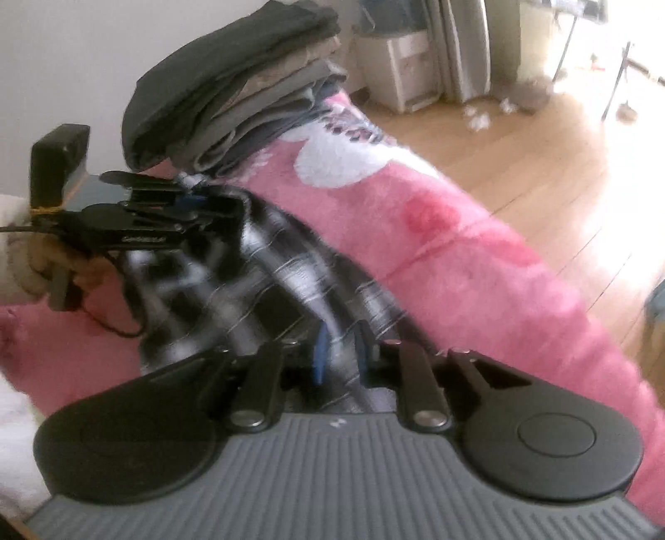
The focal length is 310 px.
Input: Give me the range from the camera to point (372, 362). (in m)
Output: 0.093 metres
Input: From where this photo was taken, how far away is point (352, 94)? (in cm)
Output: 132.3 centimetres
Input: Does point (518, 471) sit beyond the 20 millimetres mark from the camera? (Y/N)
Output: Y
